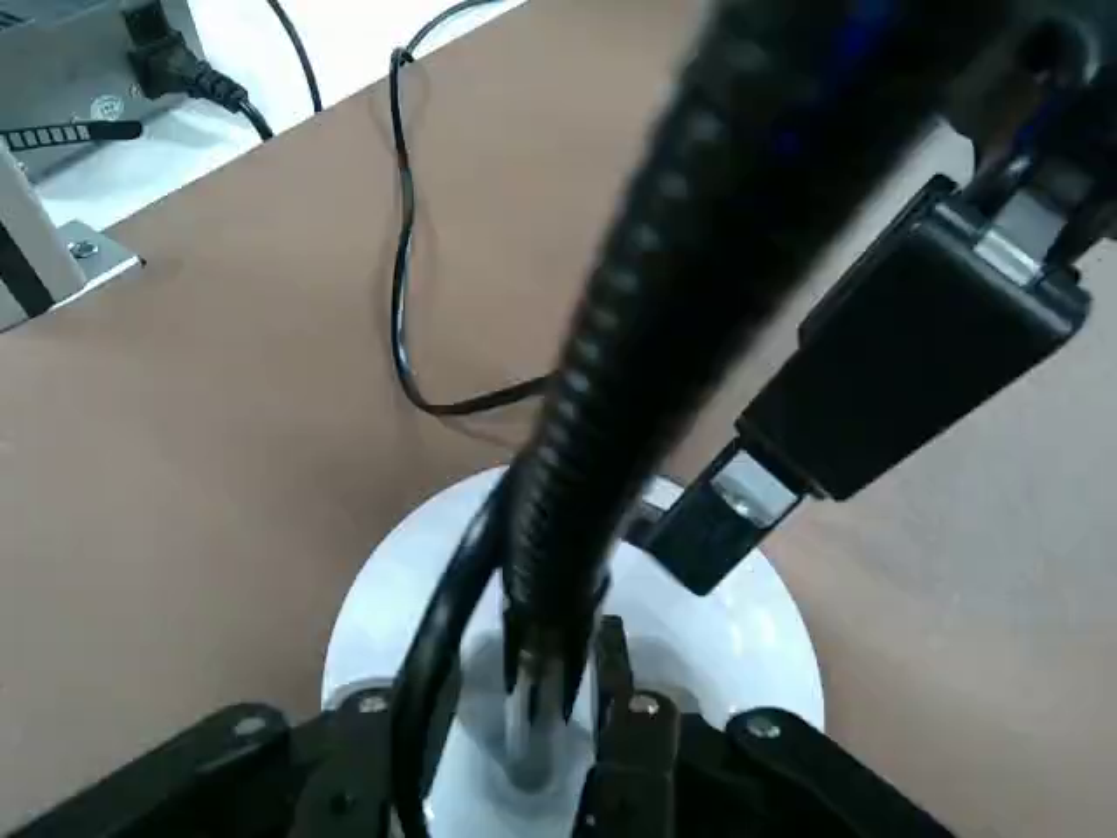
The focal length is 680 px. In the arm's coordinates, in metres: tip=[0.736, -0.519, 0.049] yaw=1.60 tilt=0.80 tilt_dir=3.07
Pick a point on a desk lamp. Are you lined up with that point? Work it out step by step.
Desk lamp: pixel (576, 592)
Going straight down, the gripper lands at: (525, 648)
Offset right in the picture: about 0.005 m
Offset up in the picture: about -0.017 m, ignoring height (the point only appears above the landing spot because of the viewpoint)
Picture right, in the arm's axes = (cos(yaw), sin(yaw)) = (cos(1.60), sin(1.60)) = (-0.029, 1.000)
Picture up, in the arm's axes = (-sin(yaw), cos(yaw)) = (-1.000, -0.029)
Move = offset right * picture right + offset up * picture up = 0.005 * (-0.029, 1.000) + (-0.017) * (-1.000, -0.029) = (0.017, 0.005) m
Target = tip + move = (0.736, -0.519) + (0.017, 0.005) = (0.753, -0.514) m
Length of the move = sqrt(0.017^2 + 0.005^2) = 0.018 m
Lined up (within 0.02 m)? 0.018 < 0.02, so yes
